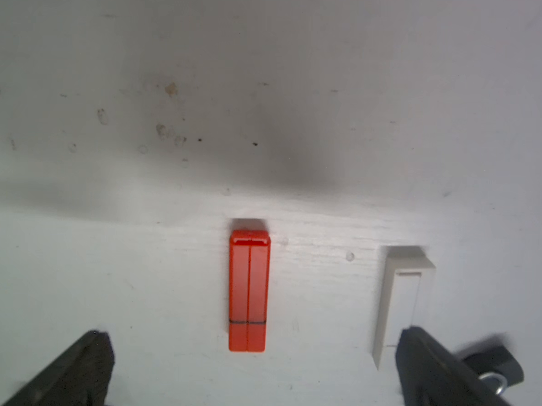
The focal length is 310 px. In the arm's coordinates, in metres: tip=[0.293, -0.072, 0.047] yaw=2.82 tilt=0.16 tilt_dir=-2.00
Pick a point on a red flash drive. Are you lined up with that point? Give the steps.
Red flash drive: pixel (251, 242)
Going straight down, the gripper lands at: (257, 272)
Error right in the picture ~ -0.003 m
Error up in the picture ~ 0.014 m
Picture right, in the arm's axes = (cos(yaw), sin(yaw)) = (cos(2.82), sin(2.82)) = (-0.949, 0.316)
Picture up, in the arm's axes = (-sin(yaw), cos(yaw)) = (-0.316, -0.949)
Move = error right * picture right + error up * picture up = -0.003 * (-0.949, 0.316) + 0.014 * (-0.316, -0.949) = (-0.002, -0.014) m
Target = tip + move = (0.293, -0.072) + (-0.002, -0.014) = (0.291, -0.086) m
Length of the move = sqrt((-0.002)**2 + (-0.014)**2) = 0.014 m
Lined up (within 0.02 m)? 0.014 < 0.02, so yes
